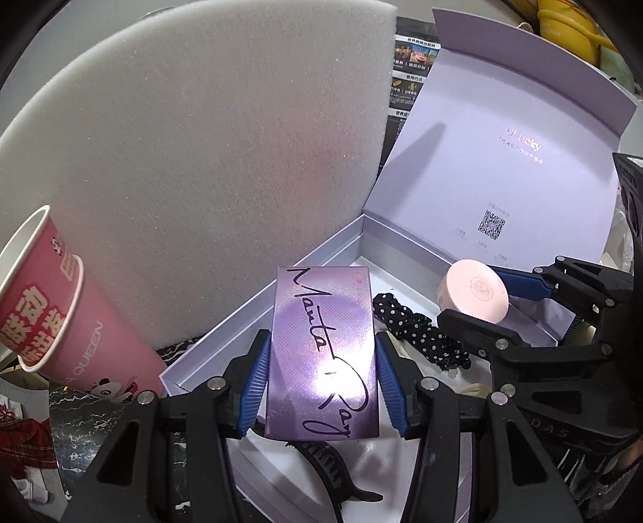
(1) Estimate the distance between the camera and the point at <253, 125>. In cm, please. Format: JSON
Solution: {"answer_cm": 12.2}
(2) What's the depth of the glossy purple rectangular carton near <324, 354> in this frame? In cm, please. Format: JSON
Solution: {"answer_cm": 10.8}
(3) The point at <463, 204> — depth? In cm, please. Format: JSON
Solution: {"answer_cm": 17.5}
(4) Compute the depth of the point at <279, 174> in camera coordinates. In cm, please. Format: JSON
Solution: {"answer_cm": 15.5}
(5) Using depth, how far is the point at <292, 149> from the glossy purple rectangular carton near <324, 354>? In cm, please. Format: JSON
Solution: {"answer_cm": 12.5}
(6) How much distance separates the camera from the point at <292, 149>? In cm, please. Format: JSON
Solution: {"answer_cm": 14.7}
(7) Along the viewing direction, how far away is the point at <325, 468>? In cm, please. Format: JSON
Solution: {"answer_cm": 12.5}
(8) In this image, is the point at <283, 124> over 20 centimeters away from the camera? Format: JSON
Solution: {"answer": false}
